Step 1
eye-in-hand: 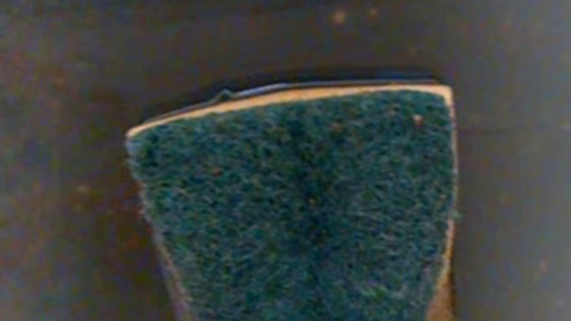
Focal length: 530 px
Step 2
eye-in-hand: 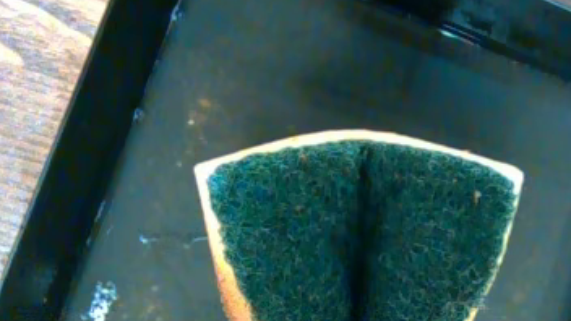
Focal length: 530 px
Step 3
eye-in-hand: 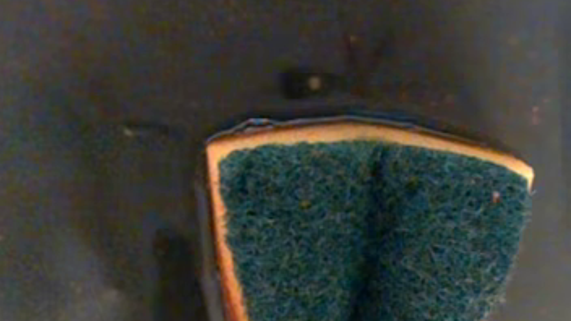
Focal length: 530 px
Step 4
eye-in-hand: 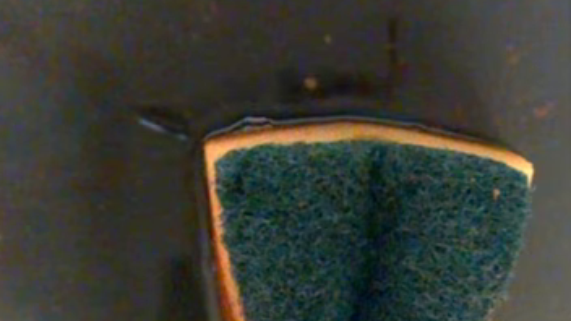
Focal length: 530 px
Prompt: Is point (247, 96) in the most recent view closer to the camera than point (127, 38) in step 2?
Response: yes

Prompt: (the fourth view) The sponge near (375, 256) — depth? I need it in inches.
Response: 3.5 in

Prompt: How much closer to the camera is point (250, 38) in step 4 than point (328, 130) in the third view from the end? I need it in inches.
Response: 3.4 in

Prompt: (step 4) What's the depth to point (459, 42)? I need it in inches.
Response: 4.0 in

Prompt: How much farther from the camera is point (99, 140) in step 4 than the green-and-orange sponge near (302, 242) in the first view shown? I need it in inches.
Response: 0.9 in

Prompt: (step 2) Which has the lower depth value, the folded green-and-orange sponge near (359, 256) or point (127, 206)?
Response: the folded green-and-orange sponge near (359, 256)

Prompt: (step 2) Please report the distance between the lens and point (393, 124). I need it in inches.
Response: 7.5 in

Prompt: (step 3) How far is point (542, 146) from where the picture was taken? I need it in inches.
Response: 4.0 in

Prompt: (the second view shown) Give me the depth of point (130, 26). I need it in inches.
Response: 6.5 in

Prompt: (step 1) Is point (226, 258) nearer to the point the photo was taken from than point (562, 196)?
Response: yes

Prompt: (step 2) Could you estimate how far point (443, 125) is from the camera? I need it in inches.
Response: 7.5 in

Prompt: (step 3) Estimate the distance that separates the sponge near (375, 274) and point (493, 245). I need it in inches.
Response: 0.8 in

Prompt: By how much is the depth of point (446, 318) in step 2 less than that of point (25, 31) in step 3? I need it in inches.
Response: 0.8 in

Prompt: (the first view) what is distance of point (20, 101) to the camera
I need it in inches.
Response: 4.3 in

